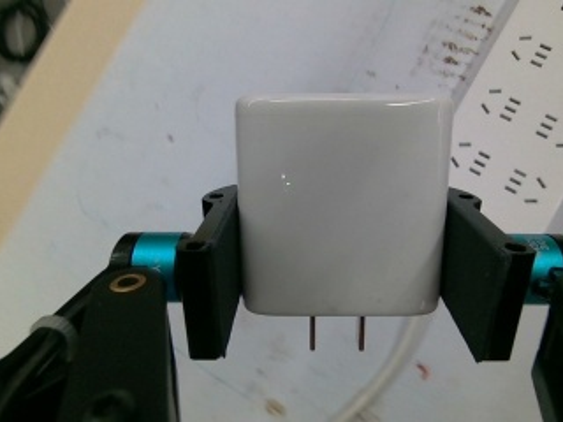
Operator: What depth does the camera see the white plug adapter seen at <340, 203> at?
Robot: about 89 millimeters
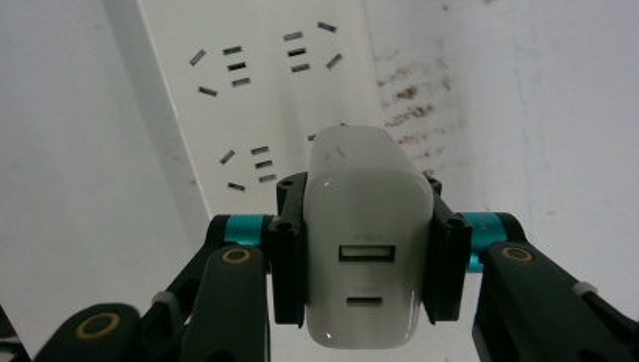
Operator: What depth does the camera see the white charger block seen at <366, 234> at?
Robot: about 81 millimeters
